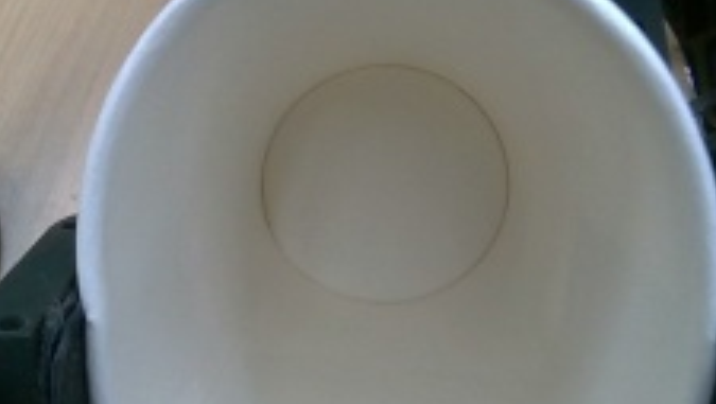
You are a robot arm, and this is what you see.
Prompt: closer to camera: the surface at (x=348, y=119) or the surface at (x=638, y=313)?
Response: The surface at (x=638, y=313).

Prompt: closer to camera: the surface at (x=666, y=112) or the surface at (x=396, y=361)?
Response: The surface at (x=666, y=112).

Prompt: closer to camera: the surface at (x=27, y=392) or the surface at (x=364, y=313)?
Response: The surface at (x=27, y=392).

